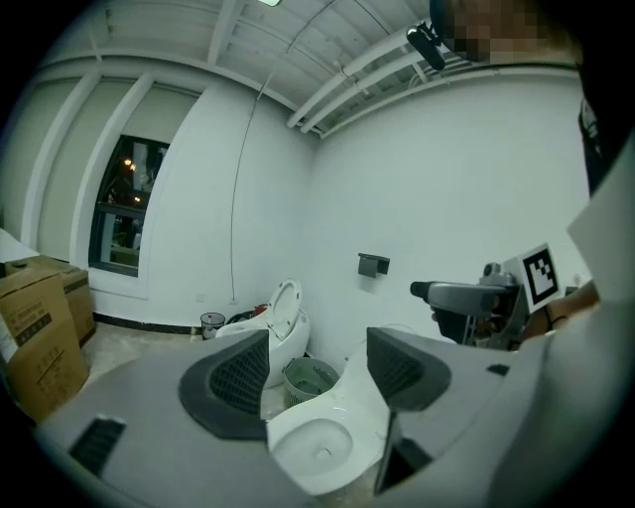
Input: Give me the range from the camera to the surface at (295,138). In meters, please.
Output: 1.61 meters.
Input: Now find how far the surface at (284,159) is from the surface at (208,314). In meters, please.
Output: 1.87 meters.
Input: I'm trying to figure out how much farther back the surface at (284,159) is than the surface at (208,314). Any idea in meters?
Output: 0.36 meters.
